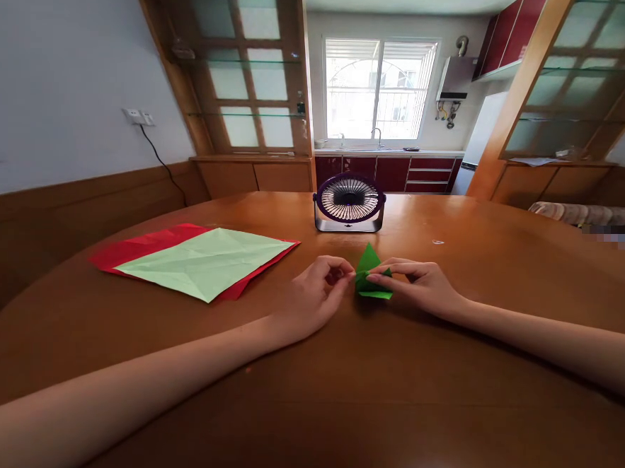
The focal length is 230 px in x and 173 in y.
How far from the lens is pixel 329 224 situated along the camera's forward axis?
22.27 inches

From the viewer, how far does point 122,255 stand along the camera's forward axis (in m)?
0.475

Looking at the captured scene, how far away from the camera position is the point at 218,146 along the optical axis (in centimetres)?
198.7

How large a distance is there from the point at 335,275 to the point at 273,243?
0.768ft

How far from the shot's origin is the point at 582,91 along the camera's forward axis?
1298mm

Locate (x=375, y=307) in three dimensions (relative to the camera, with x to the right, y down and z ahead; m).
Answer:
(0.088, 0.134, 0.298)

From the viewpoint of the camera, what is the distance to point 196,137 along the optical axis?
1.819 m

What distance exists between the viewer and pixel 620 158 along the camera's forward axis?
142.6 centimetres

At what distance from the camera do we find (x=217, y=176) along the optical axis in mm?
1799

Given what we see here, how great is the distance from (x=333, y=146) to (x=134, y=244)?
321.6 centimetres

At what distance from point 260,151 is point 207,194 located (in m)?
0.643

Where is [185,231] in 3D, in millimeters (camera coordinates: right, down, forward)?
(-284, -8, 570)

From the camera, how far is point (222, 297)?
1.128 ft

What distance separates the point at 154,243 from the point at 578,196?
8.882 ft

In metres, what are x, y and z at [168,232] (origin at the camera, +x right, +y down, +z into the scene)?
(-0.312, -0.003, 0.556)

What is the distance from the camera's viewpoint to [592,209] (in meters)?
1.193
